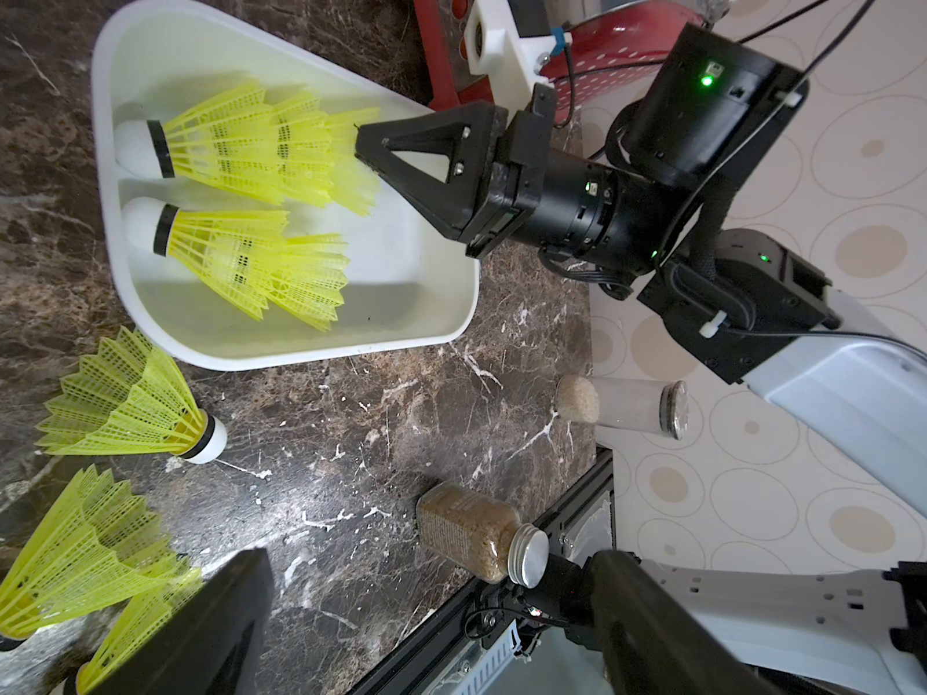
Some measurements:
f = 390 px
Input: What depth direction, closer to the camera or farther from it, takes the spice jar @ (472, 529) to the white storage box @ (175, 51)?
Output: closer
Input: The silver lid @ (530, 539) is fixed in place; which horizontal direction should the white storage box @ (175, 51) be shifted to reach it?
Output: right
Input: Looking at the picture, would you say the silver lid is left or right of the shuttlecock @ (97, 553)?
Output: right
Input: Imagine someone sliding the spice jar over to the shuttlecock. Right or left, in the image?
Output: left
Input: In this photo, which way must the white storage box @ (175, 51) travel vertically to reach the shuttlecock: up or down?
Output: down
